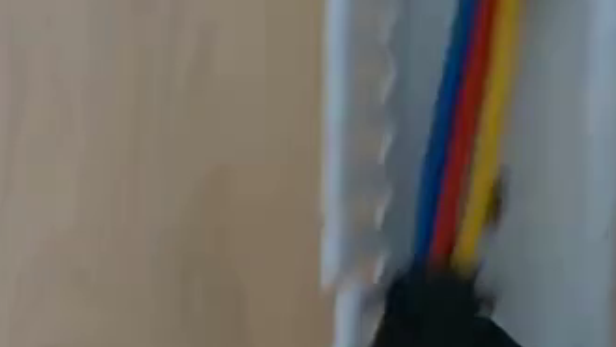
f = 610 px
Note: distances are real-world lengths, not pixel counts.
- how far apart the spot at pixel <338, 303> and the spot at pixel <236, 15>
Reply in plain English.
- 7.7 centimeters or so.
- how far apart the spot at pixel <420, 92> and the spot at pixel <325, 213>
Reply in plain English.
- 3.8 centimeters or so.
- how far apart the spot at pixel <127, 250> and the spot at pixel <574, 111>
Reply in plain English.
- 12.0 centimeters or so.
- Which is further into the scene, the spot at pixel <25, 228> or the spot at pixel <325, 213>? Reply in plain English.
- It's the spot at pixel <25, 228>.
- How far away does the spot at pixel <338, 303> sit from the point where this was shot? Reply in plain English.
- Close to 14.9 centimeters.
